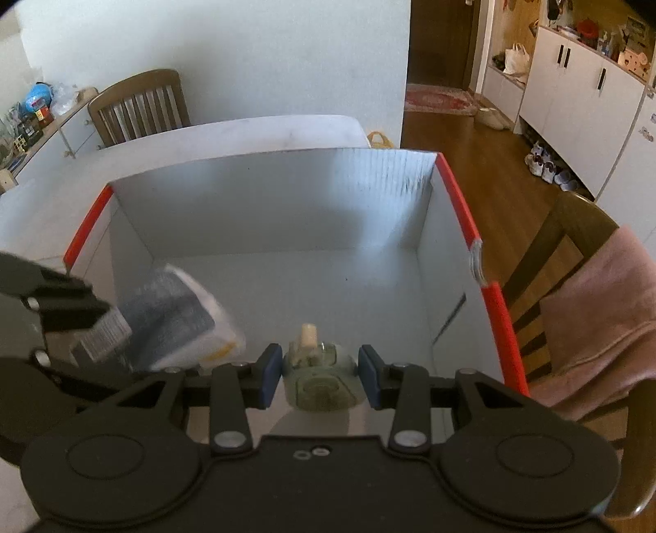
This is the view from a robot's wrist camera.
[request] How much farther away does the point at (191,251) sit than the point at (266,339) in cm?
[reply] The difference in camera distance, the point at (191,251) minus the point at (266,339), is 4.5 cm.
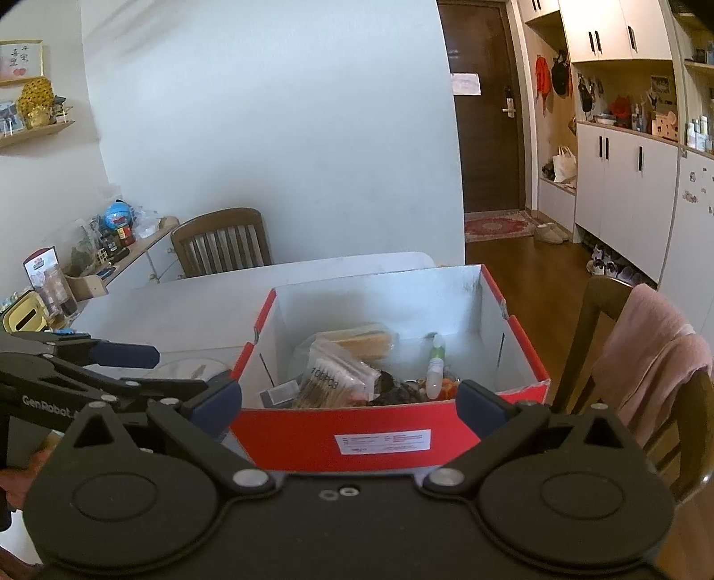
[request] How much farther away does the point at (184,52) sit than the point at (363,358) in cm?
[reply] The difference in camera distance, the point at (184,52) minus the point at (363,358), is 60.9 cm.
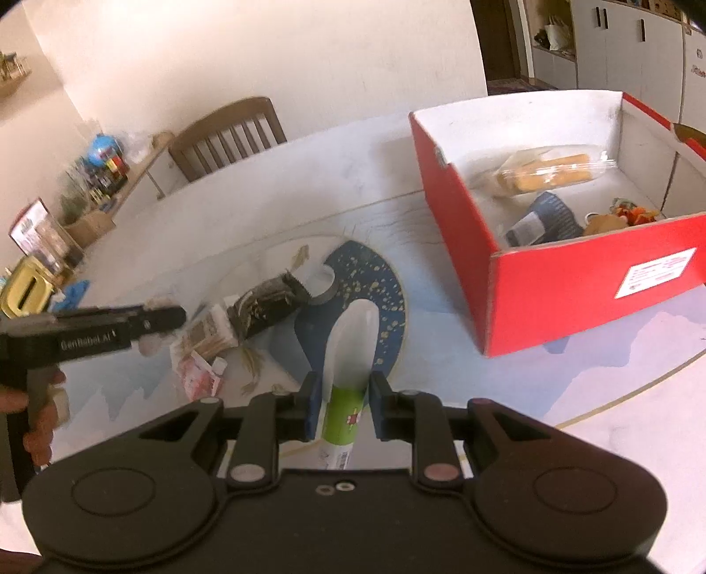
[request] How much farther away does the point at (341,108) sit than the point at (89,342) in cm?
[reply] The difference in camera distance, the point at (341,108) minus the point at (89,342), is 94.5 cm.
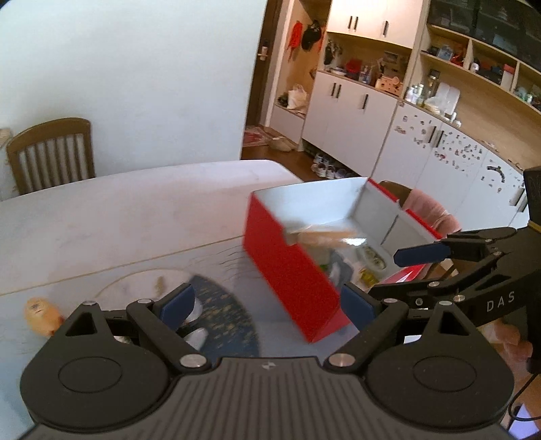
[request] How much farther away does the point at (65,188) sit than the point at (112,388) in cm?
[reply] The difference in camera distance, the point at (65,188) minus the point at (112,388), is 40.3 cm.
